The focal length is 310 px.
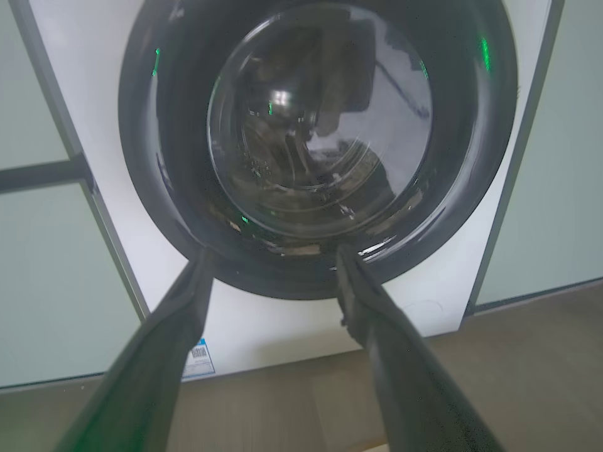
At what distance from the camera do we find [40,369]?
52.9 centimetres

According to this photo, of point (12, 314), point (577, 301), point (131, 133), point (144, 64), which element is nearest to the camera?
point (144, 64)

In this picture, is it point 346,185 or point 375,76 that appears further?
point 346,185

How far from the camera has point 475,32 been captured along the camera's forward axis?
358 mm

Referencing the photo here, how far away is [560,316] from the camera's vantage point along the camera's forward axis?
2.463 feet

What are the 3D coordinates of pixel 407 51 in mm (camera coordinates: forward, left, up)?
(380, -131, 217)

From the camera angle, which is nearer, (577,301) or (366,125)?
(366,125)

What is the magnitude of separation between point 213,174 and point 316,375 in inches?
18.05

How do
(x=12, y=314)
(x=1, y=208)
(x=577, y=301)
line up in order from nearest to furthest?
(x=1, y=208)
(x=12, y=314)
(x=577, y=301)

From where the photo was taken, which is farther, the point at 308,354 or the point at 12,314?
the point at 308,354

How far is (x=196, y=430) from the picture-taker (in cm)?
54.9

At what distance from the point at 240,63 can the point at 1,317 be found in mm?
544

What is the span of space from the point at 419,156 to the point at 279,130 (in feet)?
0.667

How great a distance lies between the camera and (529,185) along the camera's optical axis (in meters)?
0.542

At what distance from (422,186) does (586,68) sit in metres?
0.308

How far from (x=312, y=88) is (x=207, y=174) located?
17.5 centimetres

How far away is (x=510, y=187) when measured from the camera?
1.746ft

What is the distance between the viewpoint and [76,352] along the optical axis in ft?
1.727

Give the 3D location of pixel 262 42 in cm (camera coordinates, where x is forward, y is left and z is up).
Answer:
(34.5, 4.5, 21.2)

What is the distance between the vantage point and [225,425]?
55.4 cm

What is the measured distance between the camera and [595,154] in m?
0.542

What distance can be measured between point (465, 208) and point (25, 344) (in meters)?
0.755

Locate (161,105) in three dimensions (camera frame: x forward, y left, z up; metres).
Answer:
(0.331, 0.156, 0.135)
